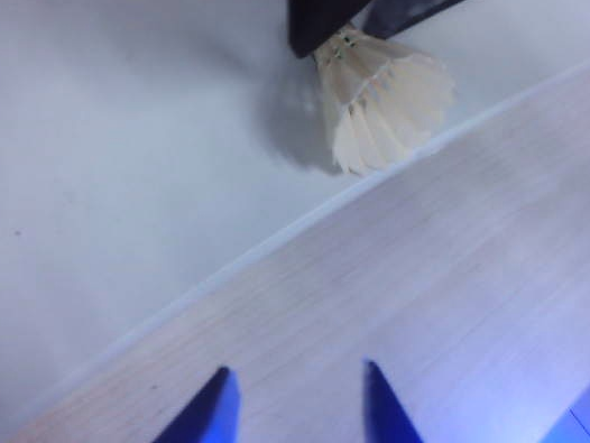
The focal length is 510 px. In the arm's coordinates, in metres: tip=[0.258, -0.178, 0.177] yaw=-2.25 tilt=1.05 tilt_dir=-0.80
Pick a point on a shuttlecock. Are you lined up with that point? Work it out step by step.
Shuttlecock: at (387, 94)
Going straight down, the gripper lands at: (252, 437)
Offset right in the picture ≈ 0.048 m
Offset up in the picture ≈ 0.157 m
Picture right, in the arm's axes = (cos(yaw), sin(yaw)) = (cos(-2.25), sin(-2.25)) = (-0.628, -0.778)
Picture up, in the arm's axes = (-sin(yaw), cos(yaw)) = (0.778, -0.628)
Move = offset right · picture right + offset up · picture up = 0.048 · (-0.628, -0.778) + 0.157 · (0.778, -0.628) = (0.092, -0.136) m
Target = tip + move = (0.258, -0.178) + (0.092, -0.136) = (0.350, -0.314) m
Length of the move = √(0.092² + (-0.136)²) = 0.164 m
Lined up (within 0.02 m)? 0.164 ≥ 0.02, so no
